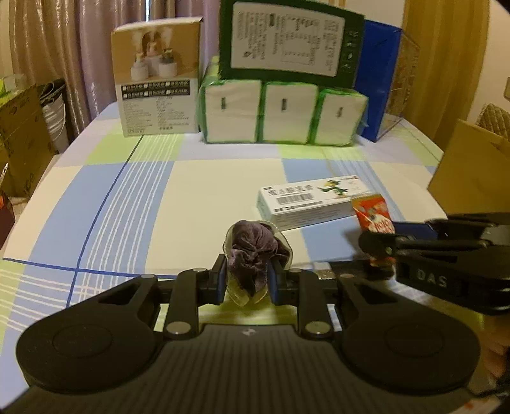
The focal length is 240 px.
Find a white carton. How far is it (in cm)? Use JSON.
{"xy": [305, 203], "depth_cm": 22.3}
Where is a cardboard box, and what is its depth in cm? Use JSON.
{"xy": [155, 55], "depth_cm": 26.8}
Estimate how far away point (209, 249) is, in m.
0.208
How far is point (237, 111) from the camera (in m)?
0.313
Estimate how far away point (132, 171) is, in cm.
28.3
